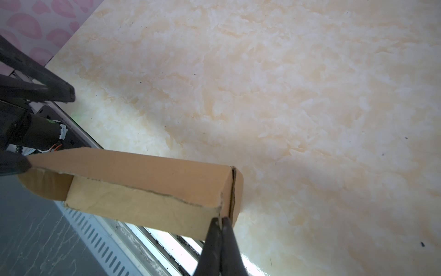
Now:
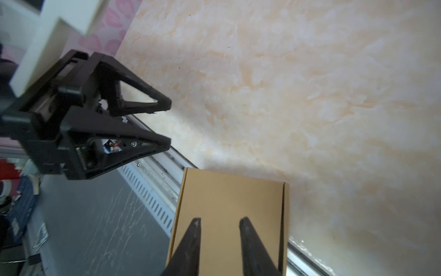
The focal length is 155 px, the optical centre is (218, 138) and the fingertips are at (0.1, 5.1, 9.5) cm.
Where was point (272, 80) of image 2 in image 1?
[231, 114]
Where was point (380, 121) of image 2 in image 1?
[308, 163]
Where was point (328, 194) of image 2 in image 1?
[269, 223]
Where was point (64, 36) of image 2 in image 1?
out of view
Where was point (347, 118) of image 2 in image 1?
[286, 158]
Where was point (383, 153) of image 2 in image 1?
[309, 190]
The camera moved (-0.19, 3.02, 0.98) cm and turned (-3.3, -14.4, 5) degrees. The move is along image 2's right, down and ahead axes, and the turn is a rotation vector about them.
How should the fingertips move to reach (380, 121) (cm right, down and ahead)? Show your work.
In image 1: (308, 163)
Lens distortion: small, but non-square pixels can throw off triangulation
Depth ≈ 19.9 cm
Right of the camera = (x − centre x) × depth ÷ focal length = (380 − 218) × 19.9 ÷ 155 = 20.8 cm
Down from the camera = (y − centre y) × depth ÷ focal length = (121 − 138) × 19.9 ÷ 155 = -2.2 cm
From the fingertips = (right, down, depth) − fingertips = (20.8, -2.2, 19.9) − (0.1, 5.1, 9.5) = (20.7, -7.3, 10.4) cm
Would closing now pinch that exact spot? no
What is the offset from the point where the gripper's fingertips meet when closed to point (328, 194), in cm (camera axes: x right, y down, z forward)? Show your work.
In image 1: (269, 223)
Lens distortion: small, but non-square pixels can throw off triangulation
Depth ≈ 20.7 cm
Right of the camera ≈ 14.7 cm
Down from the camera ≈ 6.9 cm
From the fingertips = (right, down, depth) − fingertips = (14.7, 6.9, 20.7) − (0.1, 5.1, 9.5) = (14.6, 1.8, 11.2) cm
Would closing now pinch that exact spot? no
